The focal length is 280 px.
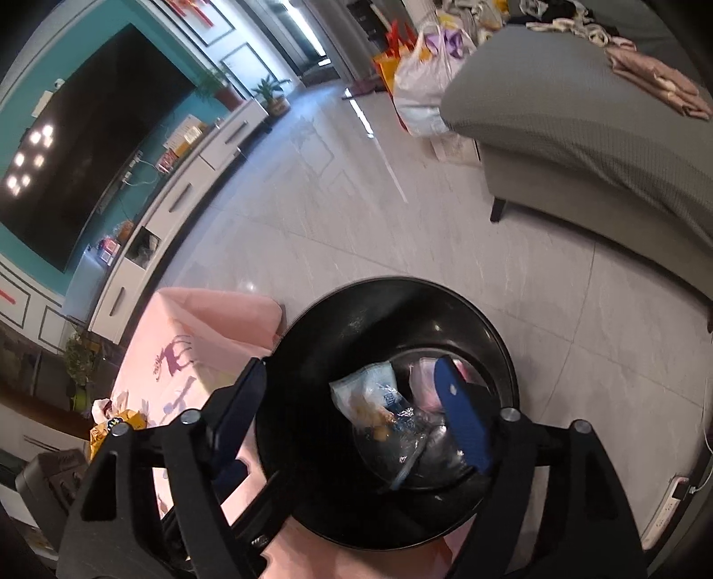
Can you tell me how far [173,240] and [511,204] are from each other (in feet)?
6.305

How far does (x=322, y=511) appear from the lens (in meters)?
0.184

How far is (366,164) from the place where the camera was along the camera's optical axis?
3.366 feet

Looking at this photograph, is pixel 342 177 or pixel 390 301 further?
pixel 342 177

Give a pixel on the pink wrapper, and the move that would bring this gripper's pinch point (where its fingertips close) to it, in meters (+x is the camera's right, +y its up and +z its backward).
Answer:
[424, 383], offset (0.077, -0.068, -0.156)

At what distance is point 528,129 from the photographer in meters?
0.306

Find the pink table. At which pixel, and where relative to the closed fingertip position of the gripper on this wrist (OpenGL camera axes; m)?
(178, 356), offset (-0.259, -0.063, -0.208)

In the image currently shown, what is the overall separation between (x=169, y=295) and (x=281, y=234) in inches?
24.61

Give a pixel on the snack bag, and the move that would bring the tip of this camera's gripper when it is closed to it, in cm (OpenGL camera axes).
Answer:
(379, 397), offset (2.9, -9.0, -17.6)

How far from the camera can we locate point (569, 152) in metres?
0.280

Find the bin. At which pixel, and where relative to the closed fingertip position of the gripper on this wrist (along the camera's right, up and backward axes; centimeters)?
[357, 321], offset (0.2, 0.6, -13.7)

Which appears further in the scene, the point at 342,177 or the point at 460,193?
the point at 342,177

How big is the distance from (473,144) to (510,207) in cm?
22.2

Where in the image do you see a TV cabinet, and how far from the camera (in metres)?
(178,196), 1.482 metres

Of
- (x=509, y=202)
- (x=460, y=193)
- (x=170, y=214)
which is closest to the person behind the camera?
(x=509, y=202)

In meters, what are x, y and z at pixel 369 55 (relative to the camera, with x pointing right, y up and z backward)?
(0.106, 1.616, -1.381)

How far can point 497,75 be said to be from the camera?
0.338 metres

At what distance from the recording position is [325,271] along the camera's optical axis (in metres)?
0.856

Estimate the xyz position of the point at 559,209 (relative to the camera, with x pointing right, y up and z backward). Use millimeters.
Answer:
(438, 170, -448)

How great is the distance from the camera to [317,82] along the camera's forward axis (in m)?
1.969

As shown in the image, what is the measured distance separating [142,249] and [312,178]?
129.5 centimetres

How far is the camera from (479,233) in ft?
2.179

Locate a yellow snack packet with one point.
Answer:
(116, 423)
